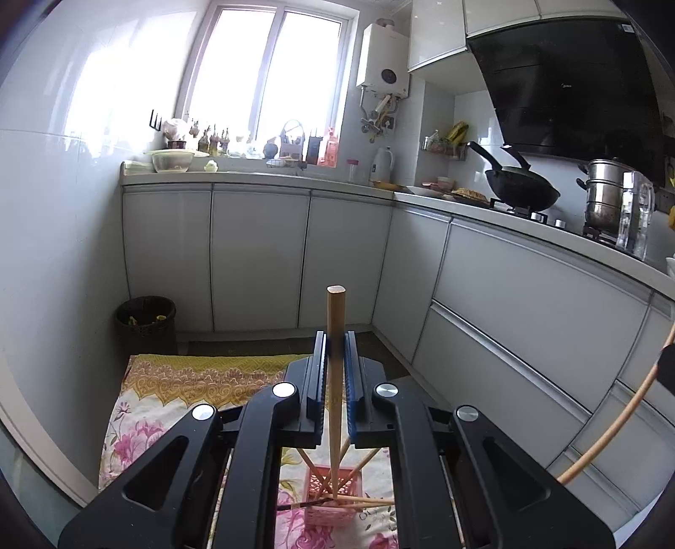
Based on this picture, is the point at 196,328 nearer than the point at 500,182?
No

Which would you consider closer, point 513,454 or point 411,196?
point 513,454

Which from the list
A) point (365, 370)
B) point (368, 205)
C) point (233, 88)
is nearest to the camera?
point (365, 370)

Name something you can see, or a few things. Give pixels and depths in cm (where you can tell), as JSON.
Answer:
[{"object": "dark waste bin", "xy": [145, 318]}, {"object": "dark range hood", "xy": [570, 85]}, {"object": "black wok", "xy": [520, 189], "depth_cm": 72.6}, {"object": "floral cloth", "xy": [185, 380], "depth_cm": 48.5}, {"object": "light wooden chopstick", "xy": [335, 320], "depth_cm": 11.5}, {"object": "wall-mounted water heater", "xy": [383, 58]}]

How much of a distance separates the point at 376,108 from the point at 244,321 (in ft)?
4.92

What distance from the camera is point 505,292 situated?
0.65 meters

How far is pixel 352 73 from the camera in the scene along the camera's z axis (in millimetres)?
1342

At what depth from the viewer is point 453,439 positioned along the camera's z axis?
59 mm

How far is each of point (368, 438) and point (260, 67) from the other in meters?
1.92

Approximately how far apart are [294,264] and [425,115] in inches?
47.21

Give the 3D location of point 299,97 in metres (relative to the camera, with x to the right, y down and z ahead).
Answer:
(-0.254, -1.180, 1.419)

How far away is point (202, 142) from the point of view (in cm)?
123.4

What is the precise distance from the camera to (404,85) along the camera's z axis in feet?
4.38

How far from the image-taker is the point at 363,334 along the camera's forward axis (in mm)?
1401

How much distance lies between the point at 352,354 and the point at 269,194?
97.3 cm

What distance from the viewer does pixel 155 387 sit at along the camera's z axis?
437 mm

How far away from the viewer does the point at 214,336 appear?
1.08 meters

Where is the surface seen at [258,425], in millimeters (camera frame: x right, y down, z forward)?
(-22, 41, 61)
